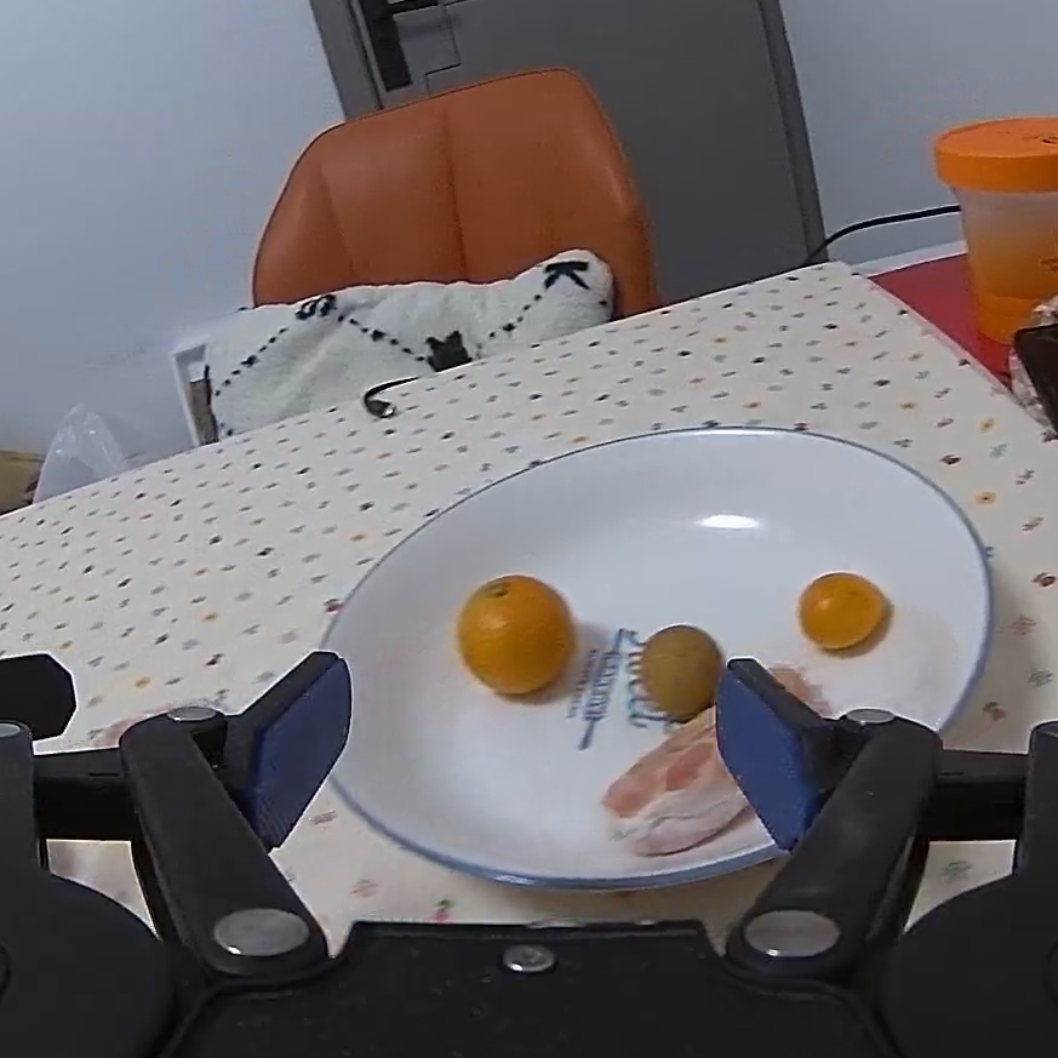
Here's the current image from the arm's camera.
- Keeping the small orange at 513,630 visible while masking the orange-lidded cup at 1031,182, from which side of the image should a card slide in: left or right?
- Right.
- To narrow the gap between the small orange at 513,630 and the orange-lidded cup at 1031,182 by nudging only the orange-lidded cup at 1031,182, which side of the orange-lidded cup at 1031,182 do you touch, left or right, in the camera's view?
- Right.
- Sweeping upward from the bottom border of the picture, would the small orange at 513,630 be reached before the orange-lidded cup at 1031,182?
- Yes.
